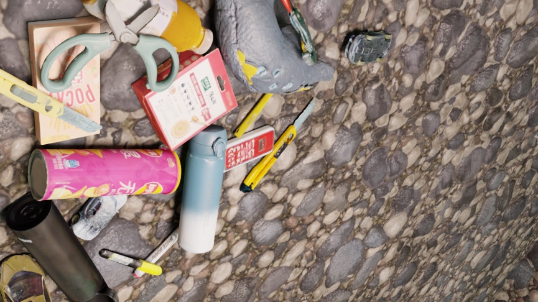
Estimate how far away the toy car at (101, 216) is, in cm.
86.9
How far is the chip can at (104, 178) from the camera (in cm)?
81.1
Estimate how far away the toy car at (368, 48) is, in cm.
101.8
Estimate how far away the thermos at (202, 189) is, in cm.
93.1
